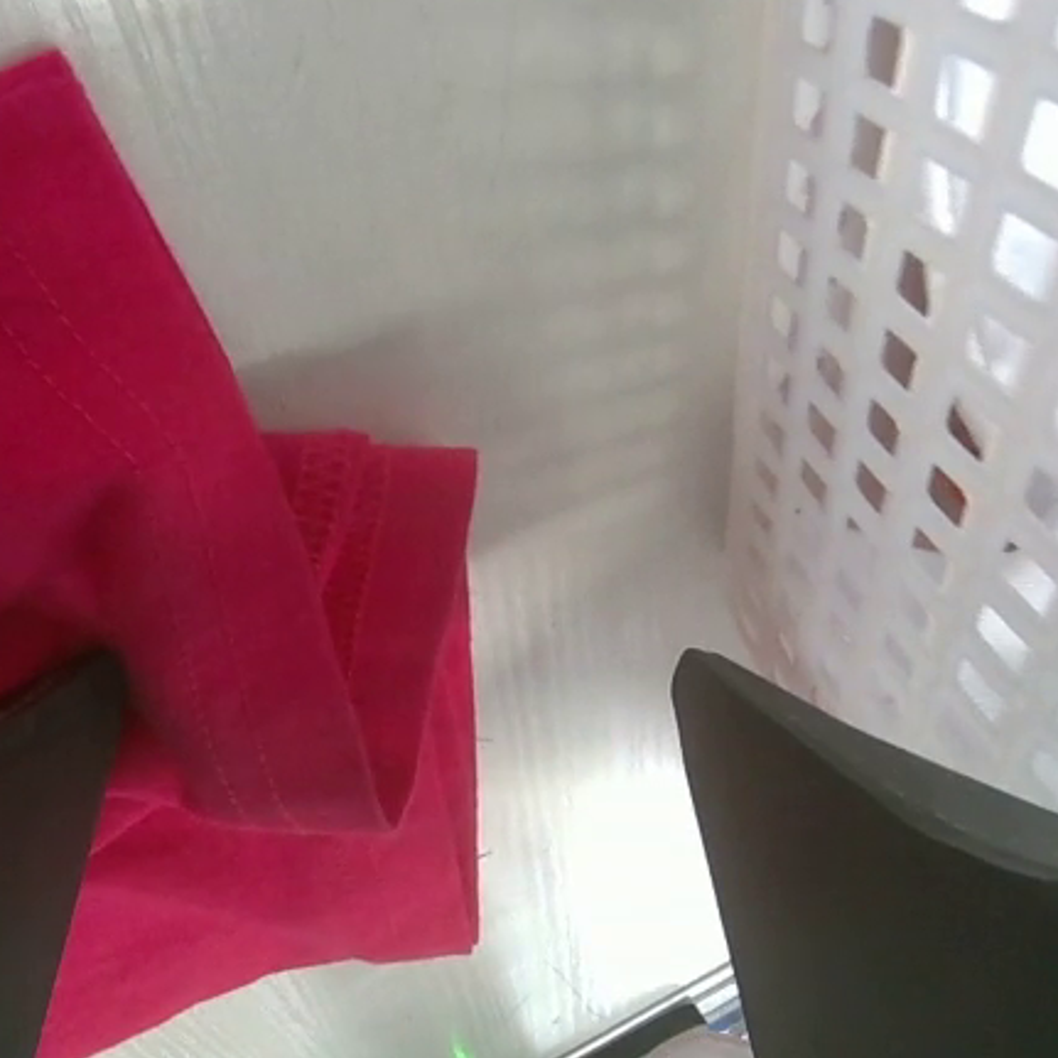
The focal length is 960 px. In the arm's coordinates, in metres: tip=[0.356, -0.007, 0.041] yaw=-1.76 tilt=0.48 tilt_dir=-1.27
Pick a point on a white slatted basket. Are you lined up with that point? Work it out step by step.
White slatted basket: at (961, 332)
Where the gripper would land: (389, 678)
Error right in the image ≈ 0.054 m
Error up in the image ≈ 0.061 m
Image right, in the arm's axes = (cos(yaw), sin(yaw)) = (cos(-1.76), sin(-1.76)) = (-0.188, -0.982)
Image up, in the arm's axes = (-sin(yaw), cos(yaw)) = (0.982, -0.188)
Move = error right × image right + error up × image up = 0.054 × (-0.188, -0.982) + 0.061 × (0.982, -0.188) = (0.050, -0.064) m
Target = tip + move = (0.356, -0.007) + (0.050, -0.064) = (0.406, -0.071) m
Distance to move = √(0.050² + (-0.064)²) = 0.081 m
Lined up (within 0.02 m)? 0.081 ≥ 0.02, so no
